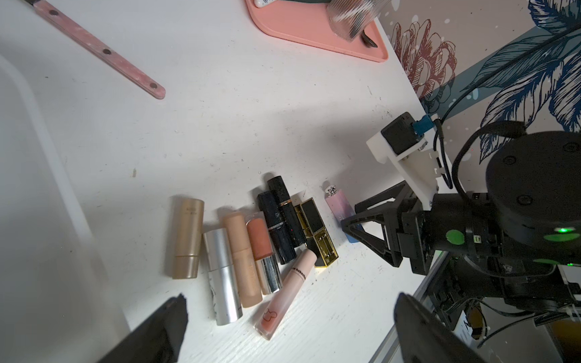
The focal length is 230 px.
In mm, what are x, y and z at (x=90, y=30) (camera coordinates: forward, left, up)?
(221, 197, 140)

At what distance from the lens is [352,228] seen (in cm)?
29.4

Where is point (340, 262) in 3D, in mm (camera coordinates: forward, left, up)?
(302, -66, -100)

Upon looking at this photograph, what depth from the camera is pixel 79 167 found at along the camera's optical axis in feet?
0.609

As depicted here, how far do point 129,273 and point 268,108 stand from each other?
0.231 meters

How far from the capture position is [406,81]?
23.73 inches

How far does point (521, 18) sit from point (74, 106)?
0.800 meters

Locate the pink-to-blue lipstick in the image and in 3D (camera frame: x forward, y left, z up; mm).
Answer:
[338,205], at (321, -68, -32)

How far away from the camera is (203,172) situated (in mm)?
239

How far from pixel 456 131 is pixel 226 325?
0.722 meters

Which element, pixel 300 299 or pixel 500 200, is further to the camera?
pixel 300 299

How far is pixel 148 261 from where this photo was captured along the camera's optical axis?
0.631ft

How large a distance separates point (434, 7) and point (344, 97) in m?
0.434

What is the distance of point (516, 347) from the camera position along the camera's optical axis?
1.543 feet

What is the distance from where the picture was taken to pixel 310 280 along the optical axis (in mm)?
270

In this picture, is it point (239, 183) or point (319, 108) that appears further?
point (319, 108)

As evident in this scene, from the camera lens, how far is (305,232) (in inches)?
10.58

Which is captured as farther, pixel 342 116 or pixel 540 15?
pixel 540 15
